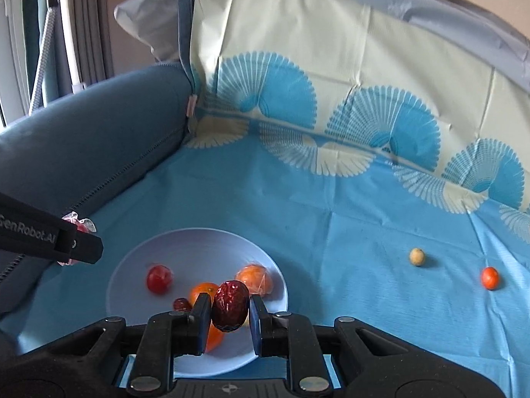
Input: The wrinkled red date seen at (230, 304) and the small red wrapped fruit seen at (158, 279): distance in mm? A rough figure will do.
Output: 206
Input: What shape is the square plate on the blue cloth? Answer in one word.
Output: Round
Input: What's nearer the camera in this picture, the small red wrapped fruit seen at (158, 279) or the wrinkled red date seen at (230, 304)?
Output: wrinkled red date
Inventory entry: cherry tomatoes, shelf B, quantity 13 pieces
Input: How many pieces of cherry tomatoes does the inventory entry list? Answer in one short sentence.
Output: The entry lists 13 pieces.
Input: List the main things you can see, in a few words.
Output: Gripper, plate, fruit, patterned cloth, sofa arm
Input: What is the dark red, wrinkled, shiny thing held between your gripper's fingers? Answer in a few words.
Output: A dried red date
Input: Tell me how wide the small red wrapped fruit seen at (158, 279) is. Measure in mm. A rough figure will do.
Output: 30
